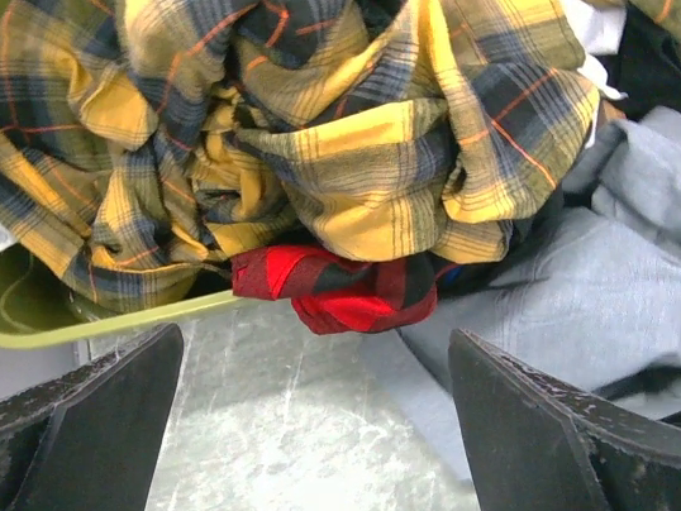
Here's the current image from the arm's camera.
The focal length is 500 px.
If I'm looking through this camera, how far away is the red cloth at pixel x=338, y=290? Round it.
approx. 11 inches
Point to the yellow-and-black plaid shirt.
x=294, y=132
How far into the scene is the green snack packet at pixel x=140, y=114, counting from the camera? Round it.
The camera can't see the green snack packet from here.
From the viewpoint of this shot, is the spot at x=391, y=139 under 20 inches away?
yes
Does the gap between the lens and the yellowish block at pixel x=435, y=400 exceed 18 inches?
I can't answer that: there isn't a yellowish block in the photo.
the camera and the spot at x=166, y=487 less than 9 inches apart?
no
